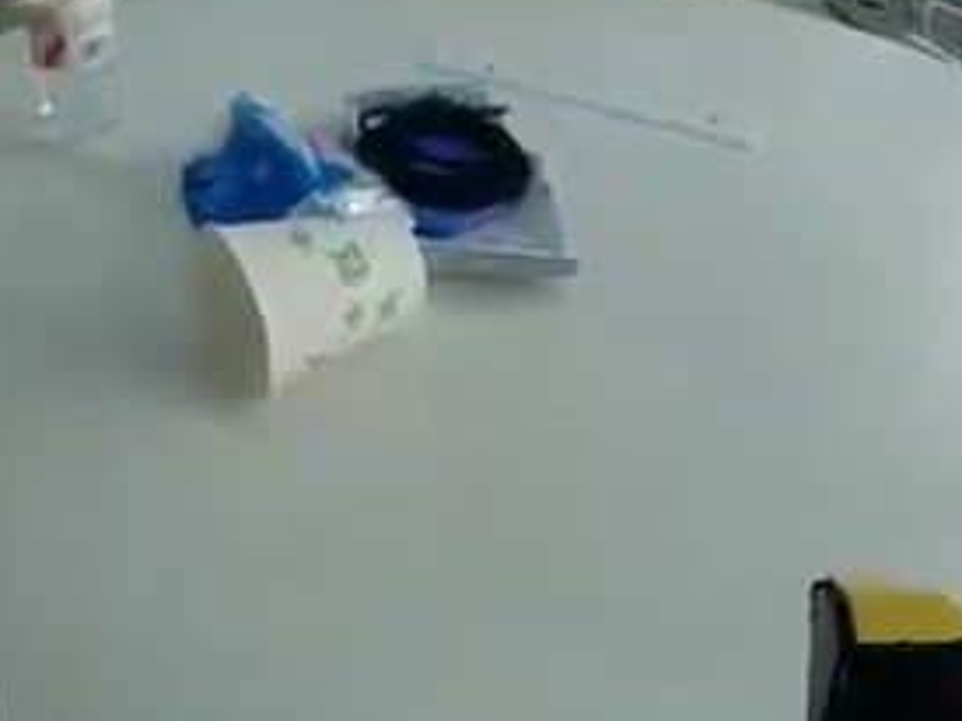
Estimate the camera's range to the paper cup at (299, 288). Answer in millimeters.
290 mm
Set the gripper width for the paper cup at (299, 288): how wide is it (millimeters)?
63 mm
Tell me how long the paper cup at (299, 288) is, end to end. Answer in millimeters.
94 mm
